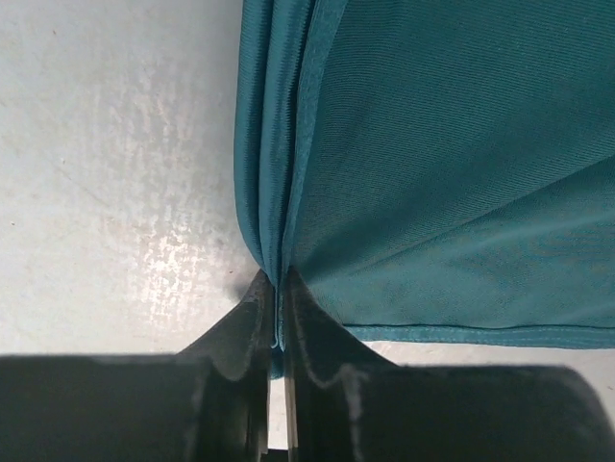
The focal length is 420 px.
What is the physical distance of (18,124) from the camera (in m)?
0.102

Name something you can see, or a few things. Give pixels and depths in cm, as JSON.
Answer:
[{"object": "cloth", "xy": [487, 163], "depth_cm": 12.5}]

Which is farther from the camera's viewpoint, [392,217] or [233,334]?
[392,217]

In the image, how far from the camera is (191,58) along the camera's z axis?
96mm

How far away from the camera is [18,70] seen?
93mm

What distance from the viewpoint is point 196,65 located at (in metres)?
0.098

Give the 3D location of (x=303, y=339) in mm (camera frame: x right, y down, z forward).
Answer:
(-1, 23, 87)

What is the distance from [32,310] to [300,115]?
127 millimetres

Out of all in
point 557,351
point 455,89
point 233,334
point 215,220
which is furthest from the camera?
point 557,351

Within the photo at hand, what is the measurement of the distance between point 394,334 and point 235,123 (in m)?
0.121

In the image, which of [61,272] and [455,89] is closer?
[455,89]

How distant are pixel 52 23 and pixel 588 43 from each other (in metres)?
0.127

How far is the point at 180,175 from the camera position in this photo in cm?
11.8

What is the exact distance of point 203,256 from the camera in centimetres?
14.0

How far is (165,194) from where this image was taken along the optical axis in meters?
0.122

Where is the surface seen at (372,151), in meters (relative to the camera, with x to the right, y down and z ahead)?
(0.018, -0.023, 0.120)

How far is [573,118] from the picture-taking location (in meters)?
0.118
